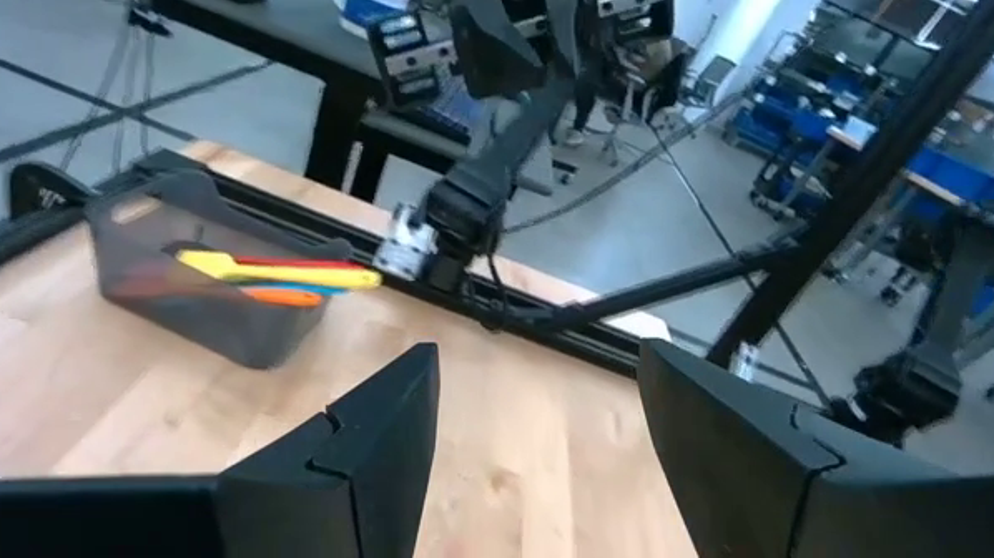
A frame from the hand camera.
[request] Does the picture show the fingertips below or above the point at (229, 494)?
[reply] above
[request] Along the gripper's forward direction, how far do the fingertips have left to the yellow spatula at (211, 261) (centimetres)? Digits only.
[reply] 33.2
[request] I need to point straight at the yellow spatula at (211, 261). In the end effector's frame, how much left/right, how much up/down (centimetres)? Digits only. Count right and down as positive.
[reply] -24.3, 9.8
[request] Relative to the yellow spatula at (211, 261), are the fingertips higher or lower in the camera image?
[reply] lower
